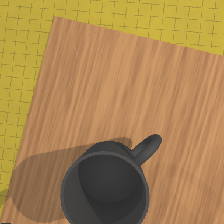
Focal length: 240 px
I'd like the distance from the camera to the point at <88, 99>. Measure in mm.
Roughly 321 mm
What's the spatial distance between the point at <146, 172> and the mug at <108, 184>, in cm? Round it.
Roughly 5 cm
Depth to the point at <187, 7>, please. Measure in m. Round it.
Roughly 0.32 m
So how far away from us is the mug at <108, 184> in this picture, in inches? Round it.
Roughly 12 in
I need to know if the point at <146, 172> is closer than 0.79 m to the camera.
Yes
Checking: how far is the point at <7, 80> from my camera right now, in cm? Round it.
Roughly 33 cm
